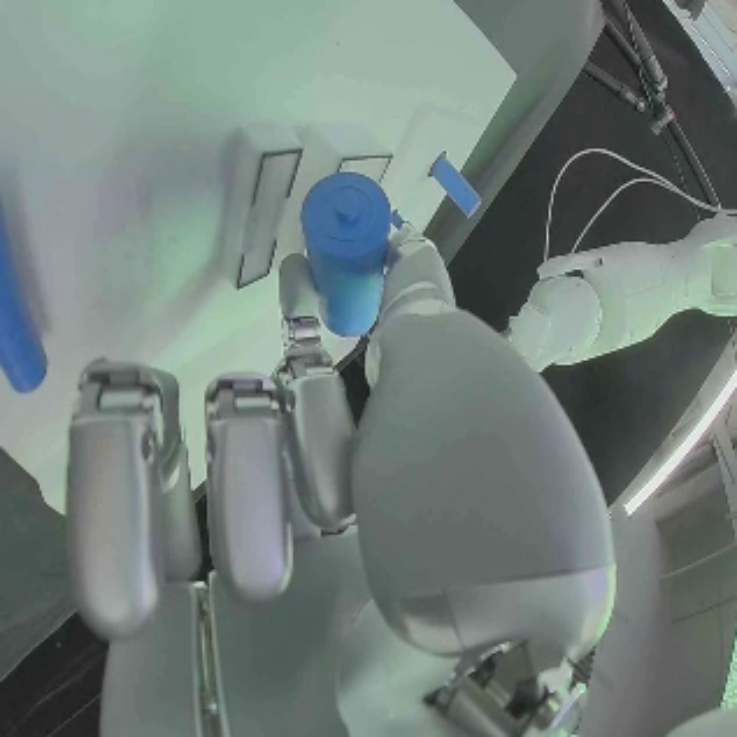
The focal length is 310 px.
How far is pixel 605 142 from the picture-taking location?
1.595 ft

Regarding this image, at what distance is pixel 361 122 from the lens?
129mm

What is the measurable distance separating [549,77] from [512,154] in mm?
172

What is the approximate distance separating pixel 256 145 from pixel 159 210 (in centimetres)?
3.6

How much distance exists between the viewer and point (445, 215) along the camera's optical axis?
1.299ft

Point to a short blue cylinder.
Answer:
[347, 247]

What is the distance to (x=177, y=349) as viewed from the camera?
14.0cm

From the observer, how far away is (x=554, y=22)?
7.81 inches

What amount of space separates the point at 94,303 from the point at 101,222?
1.06 inches

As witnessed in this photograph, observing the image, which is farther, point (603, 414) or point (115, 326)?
point (603, 414)

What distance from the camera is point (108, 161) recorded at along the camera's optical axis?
0.058 meters

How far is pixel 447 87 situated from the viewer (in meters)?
0.160

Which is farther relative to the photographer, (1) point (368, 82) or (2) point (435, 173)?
(2) point (435, 173)

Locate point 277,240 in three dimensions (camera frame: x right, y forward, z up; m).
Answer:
(-0.040, 0.128, 0.044)

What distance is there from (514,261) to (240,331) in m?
0.692

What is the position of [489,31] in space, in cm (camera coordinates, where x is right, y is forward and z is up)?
(7.8, 14.5, 17.2)

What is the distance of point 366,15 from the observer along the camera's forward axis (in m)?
0.085

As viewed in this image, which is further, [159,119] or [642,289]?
[642,289]
